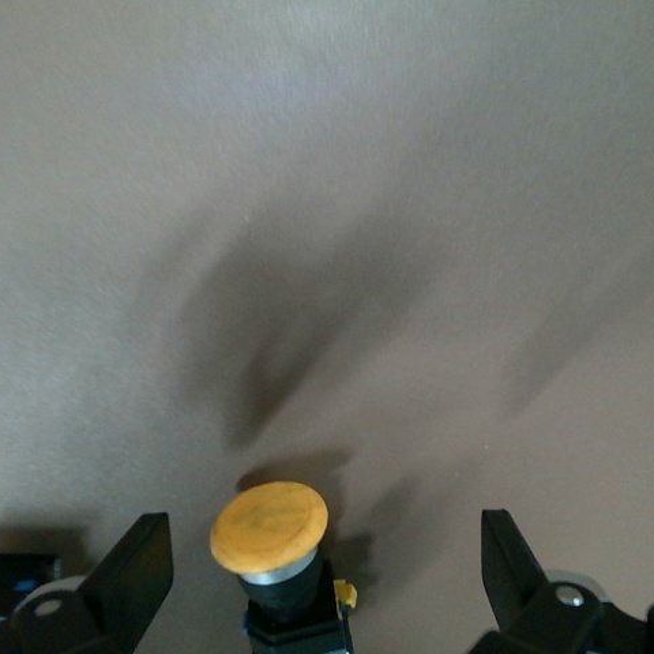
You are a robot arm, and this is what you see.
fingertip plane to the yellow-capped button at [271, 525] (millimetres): 8
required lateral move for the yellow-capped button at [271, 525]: left
